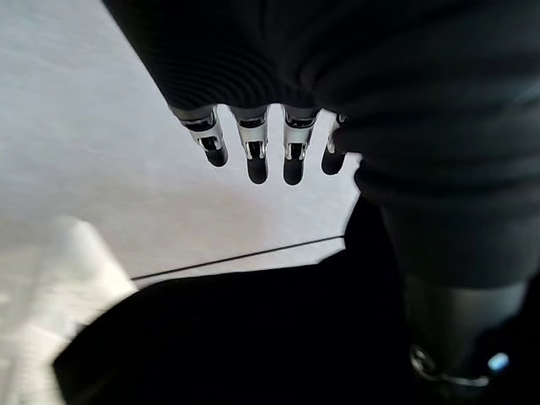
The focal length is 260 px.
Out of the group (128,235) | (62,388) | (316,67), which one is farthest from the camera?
(128,235)

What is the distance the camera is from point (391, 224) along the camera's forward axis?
0.235 feet

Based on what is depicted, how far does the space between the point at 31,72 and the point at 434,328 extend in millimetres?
665

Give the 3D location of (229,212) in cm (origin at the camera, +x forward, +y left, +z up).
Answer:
(51.3, 8.8, 1.2)

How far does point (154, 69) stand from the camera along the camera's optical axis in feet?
0.260

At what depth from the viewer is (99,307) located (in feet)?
0.550

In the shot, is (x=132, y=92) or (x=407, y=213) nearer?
(x=407, y=213)

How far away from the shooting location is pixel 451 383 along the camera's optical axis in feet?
0.242

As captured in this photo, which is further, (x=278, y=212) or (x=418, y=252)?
(x=278, y=212)

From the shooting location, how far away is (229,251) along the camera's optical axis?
1.630 ft

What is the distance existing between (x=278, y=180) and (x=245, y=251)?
0.161 metres

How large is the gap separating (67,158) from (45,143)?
4.1cm

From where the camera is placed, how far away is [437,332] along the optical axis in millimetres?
73

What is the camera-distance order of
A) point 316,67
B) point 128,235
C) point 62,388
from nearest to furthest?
1. point 316,67
2. point 62,388
3. point 128,235

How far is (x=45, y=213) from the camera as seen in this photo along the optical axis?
0.422m

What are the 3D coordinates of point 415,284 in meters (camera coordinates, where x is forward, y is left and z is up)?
(0.073, -0.039, -0.018)

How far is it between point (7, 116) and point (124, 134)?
0.175 m

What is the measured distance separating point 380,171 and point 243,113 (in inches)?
3.55

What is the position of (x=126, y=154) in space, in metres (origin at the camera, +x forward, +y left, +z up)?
(0.478, 0.267, 0.115)

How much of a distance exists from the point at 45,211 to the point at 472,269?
0.549 metres

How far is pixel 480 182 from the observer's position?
0.173 feet

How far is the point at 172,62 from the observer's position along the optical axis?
73mm

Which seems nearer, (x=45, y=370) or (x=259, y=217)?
(x=45, y=370)
